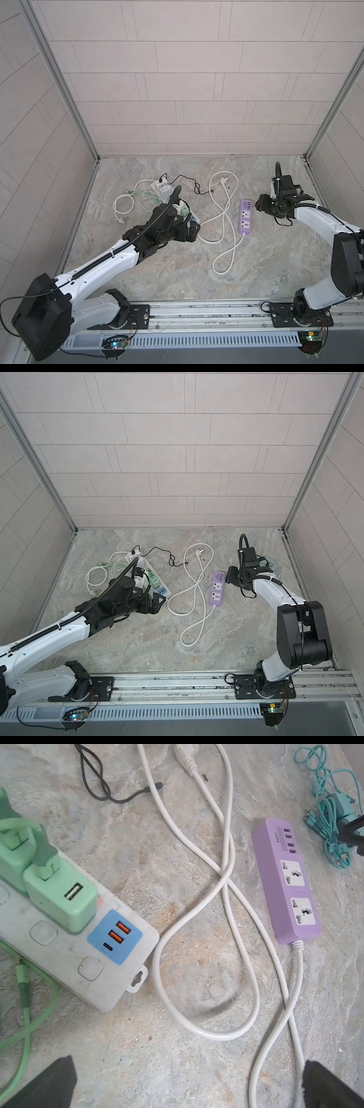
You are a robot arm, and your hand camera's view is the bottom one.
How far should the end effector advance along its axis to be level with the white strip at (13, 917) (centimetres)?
approximately 10.3 cm
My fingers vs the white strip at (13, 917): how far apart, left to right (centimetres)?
12.5 cm left
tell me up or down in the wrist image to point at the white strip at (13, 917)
up
